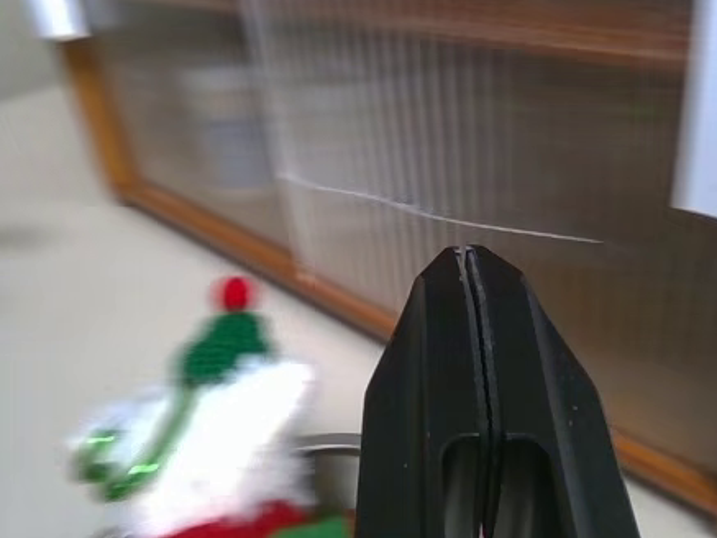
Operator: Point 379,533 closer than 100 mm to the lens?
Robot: yes
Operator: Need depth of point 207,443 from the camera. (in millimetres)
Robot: 191 mm
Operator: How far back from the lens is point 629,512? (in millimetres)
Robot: 64 mm
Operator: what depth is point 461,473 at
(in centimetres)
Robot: 7.1 cm
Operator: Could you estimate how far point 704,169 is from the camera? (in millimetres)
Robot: 160 mm
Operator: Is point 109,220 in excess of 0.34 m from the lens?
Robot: yes
